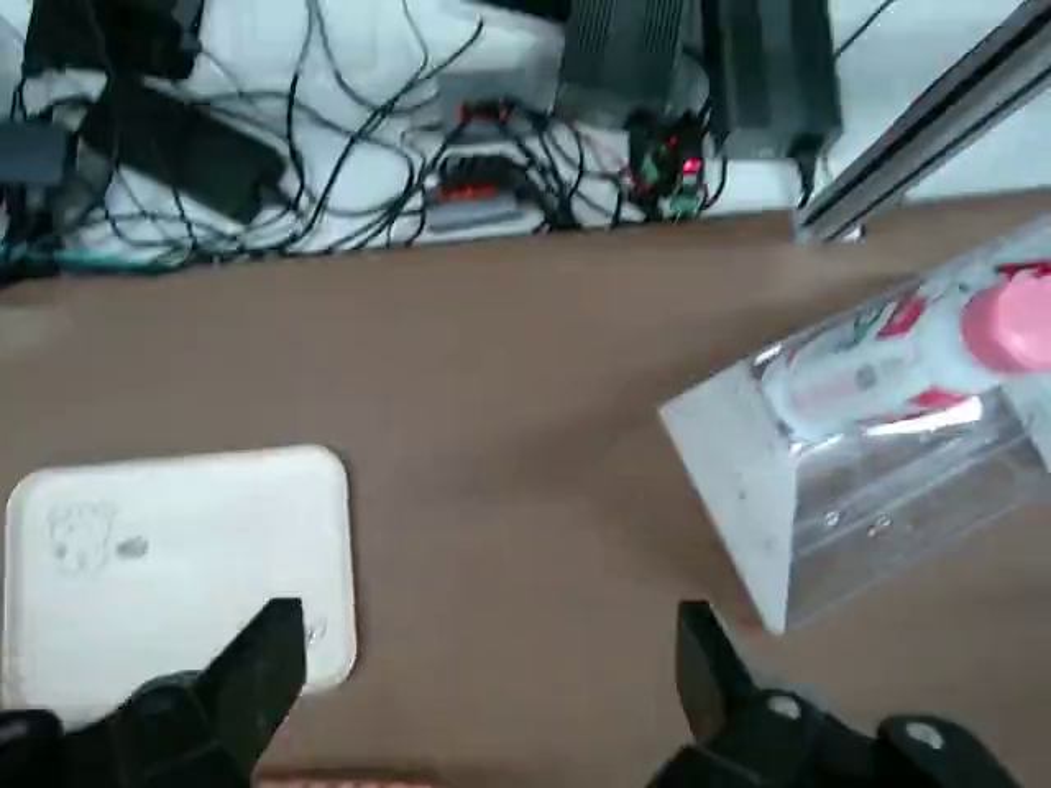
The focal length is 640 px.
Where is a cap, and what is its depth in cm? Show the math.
Pixel: (1009, 316)
Endpoints: (1006, 283), (1006, 371)
Size in pixels = 371 − 283 = 88 px
Actual size ≈ 3.6 cm
Distance from the camera = focal length × actual size ÷ size in pixels = 640 × 3.6 ÷ 88 = 26.2 cm
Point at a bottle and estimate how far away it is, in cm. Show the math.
Pixel: (917, 353)
Endpoints: (897, 299), (928, 413)
Size in pixels = √((928 − 897)² + (413 − 299)²) = 118 px
Actual size ≈ 5.9 cm
Distance from the camera = focal length × actual size ÷ size in pixels = 640 × 5.9 ÷ 118 = 32.0 cm
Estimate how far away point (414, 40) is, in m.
0.694
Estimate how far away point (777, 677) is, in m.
0.603
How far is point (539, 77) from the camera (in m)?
0.694
